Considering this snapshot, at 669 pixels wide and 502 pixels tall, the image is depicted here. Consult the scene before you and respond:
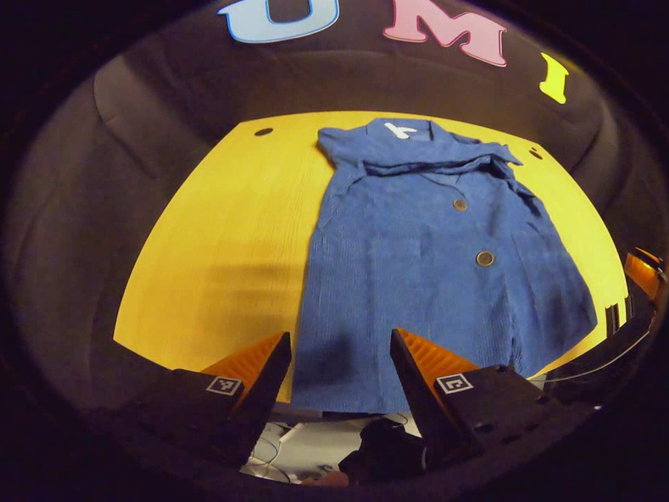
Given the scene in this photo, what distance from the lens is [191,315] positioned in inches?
9.30

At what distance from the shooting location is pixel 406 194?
290mm

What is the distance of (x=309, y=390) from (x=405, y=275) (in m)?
0.165

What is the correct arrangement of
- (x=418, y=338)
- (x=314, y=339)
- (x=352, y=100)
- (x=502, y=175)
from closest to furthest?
(x=418, y=338)
(x=314, y=339)
(x=502, y=175)
(x=352, y=100)

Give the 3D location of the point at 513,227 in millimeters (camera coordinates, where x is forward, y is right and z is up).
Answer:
(230, 243, 38)

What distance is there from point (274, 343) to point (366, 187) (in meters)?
0.258

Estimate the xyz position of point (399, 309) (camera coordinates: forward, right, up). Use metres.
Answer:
(0.206, 0.064, -0.066)

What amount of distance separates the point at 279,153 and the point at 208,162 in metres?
0.200

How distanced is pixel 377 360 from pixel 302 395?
3.16 inches

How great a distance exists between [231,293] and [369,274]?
168mm

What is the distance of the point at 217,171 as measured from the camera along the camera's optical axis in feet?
1.353

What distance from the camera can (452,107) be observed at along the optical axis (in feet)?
1.432

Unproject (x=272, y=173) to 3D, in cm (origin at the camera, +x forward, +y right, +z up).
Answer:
(37.6, -11.5, 16.2)

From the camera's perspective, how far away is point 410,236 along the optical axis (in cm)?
25.4

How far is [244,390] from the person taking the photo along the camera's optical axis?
0.224 ft

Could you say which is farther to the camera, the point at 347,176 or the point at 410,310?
the point at 347,176

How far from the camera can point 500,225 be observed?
0.234 meters

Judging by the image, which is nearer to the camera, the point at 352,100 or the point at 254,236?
the point at 254,236

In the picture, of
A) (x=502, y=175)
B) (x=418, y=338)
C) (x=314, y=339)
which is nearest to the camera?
(x=418, y=338)

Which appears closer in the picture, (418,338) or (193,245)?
(418,338)

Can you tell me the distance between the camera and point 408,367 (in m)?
0.096

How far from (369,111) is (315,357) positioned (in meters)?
0.657

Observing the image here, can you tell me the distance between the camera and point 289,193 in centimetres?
33.6
